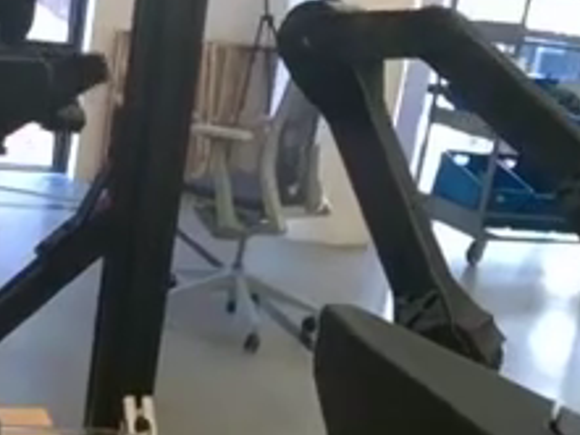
**Do you think pixel (213, 373) or pixel (481, 407) is closer to the camera?**
pixel (481, 407)

**Do you think pixel (106, 397) or pixel (95, 32) is closer to the camera?**
pixel (106, 397)

**Do you think pixel (171, 174) or pixel (224, 431) is closer to the camera?**
pixel (171, 174)

**What's the z-distance of pixel (576, 30) from the camera? Roughly is fine.**
~5.3 meters

**Please estimate how far pixel (213, 373) lies from pixel (95, 32). Roughly is fine.**
~2.0 meters

